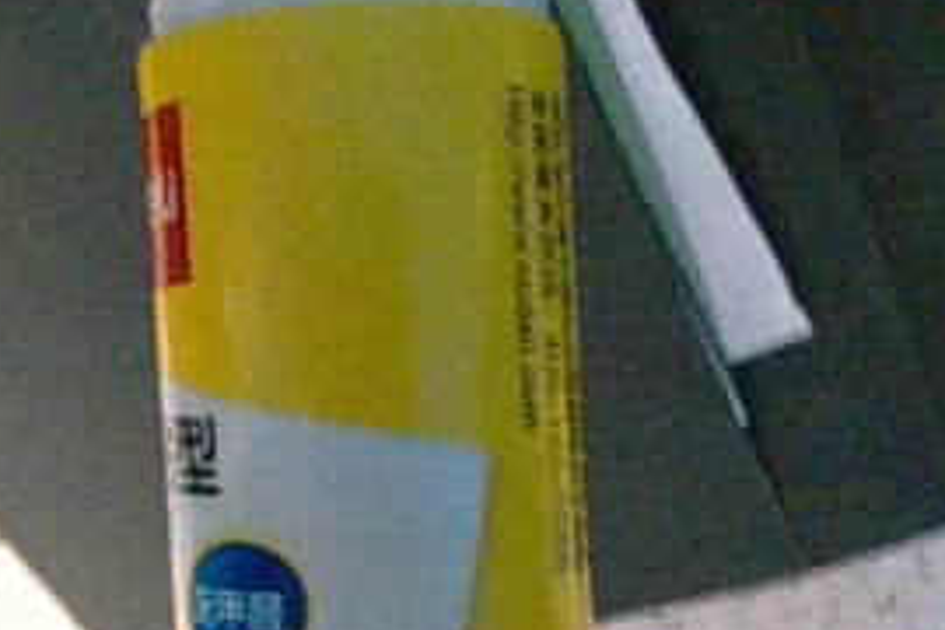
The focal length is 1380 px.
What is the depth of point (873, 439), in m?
0.17
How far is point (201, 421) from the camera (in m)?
0.07
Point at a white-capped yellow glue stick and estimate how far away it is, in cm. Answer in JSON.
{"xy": [358, 50], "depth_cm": 6.6}
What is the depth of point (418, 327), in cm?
6.8
